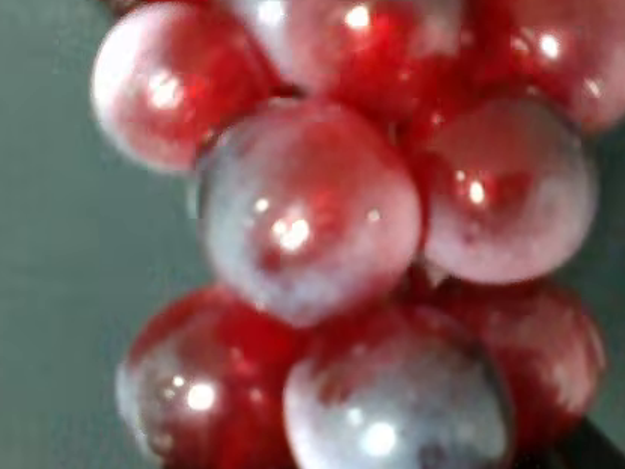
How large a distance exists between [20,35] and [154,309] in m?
0.079

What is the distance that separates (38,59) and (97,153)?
0.026 meters

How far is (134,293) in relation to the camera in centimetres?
24.5

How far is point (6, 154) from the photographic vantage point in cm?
22.6

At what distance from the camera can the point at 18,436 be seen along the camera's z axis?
10.32 inches

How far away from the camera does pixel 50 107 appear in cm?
22.2

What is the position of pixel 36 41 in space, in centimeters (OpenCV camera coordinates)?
(-6.4, -4.5, 21.5)

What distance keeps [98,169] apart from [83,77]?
0.077ft

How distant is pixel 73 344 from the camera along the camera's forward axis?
0.823 ft

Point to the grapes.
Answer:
(371, 210)

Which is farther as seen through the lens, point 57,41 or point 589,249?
point 589,249

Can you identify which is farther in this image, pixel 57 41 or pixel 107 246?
pixel 107 246

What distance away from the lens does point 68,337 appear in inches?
9.83

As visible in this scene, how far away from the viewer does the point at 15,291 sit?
24.3 cm

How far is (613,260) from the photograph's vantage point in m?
0.252

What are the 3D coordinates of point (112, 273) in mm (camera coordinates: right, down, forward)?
(-52, 10, 243)

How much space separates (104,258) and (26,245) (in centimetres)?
1.9
